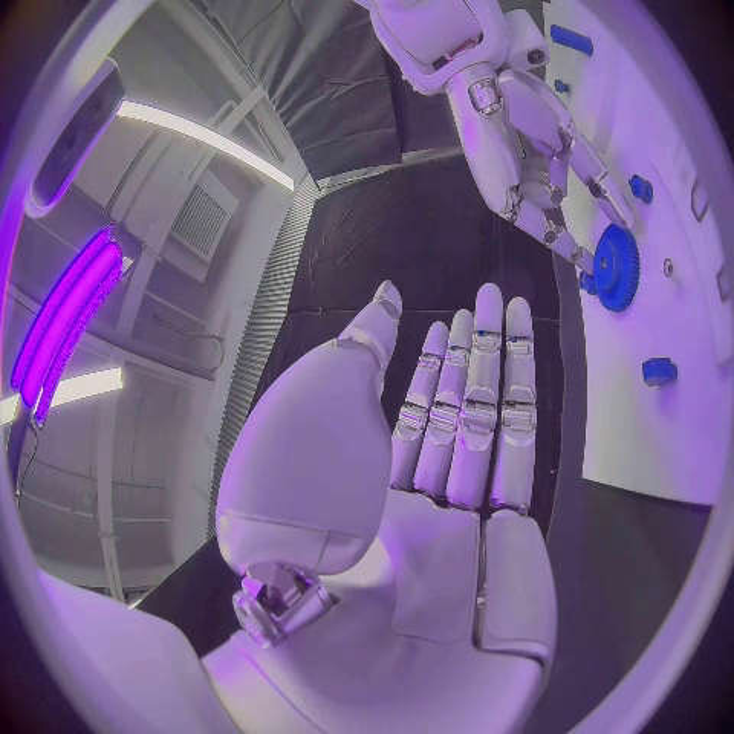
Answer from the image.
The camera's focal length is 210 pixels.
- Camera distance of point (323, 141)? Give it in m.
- It's roughly 0.956 m from the lens.
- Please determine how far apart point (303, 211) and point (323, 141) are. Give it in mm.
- roughly 473 mm
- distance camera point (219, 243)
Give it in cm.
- I'd estimate 156.4 cm.
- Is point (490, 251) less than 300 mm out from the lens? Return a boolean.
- false
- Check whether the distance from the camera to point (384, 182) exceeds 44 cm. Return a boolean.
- true
